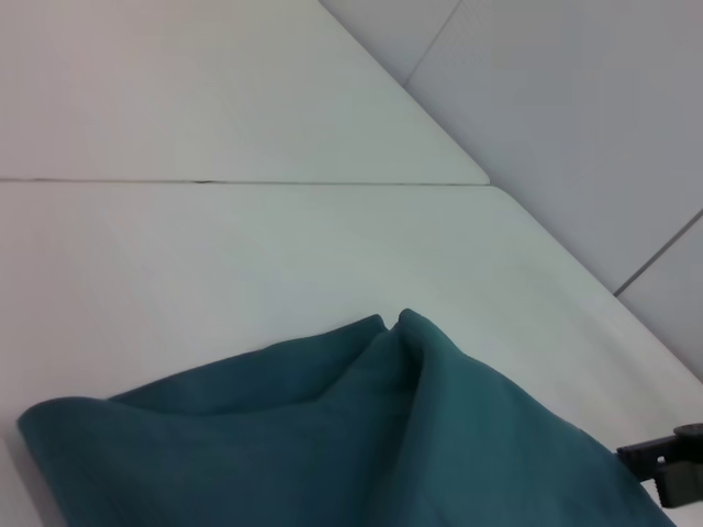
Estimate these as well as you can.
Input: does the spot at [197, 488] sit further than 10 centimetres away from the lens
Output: Yes
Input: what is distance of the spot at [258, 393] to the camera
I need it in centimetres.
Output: 33.0 centimetres
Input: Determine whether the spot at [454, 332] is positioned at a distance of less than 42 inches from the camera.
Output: Yes
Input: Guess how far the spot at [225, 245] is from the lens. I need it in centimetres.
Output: 41.3 centimetres
